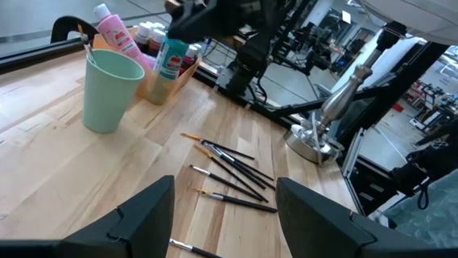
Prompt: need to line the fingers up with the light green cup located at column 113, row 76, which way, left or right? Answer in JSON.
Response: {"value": "left"}

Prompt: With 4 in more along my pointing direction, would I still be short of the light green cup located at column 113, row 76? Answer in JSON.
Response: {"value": true}

